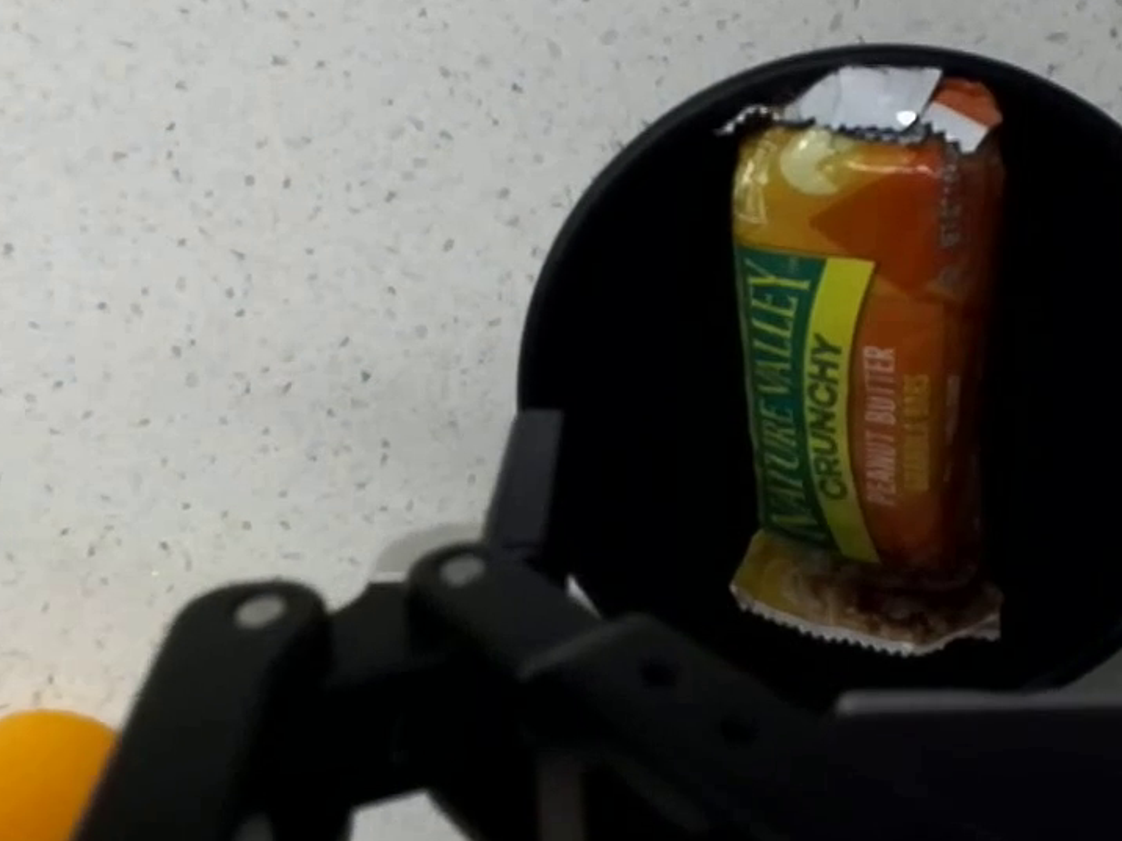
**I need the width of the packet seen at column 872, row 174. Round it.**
Roughly 4 centimetres

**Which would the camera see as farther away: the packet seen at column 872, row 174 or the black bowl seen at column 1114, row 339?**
The black bowl

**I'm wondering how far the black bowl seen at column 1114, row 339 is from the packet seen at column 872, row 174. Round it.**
Roughly 6 centimetres

